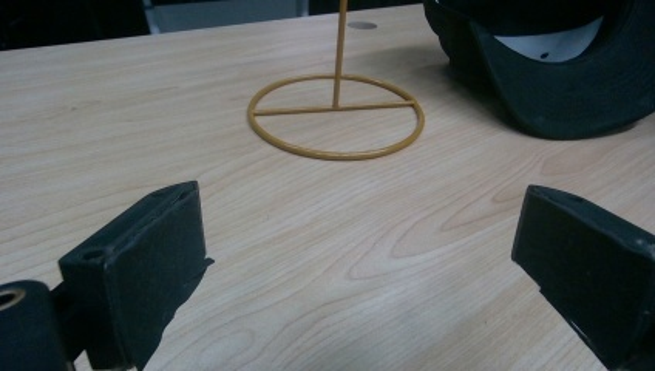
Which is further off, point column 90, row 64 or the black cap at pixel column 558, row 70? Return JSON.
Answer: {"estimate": "point column 90, row 64"}
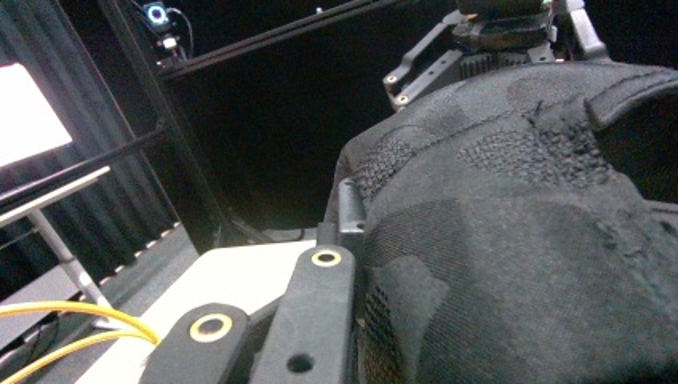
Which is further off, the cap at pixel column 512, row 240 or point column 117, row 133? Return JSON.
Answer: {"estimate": "point column 117, row 133"}
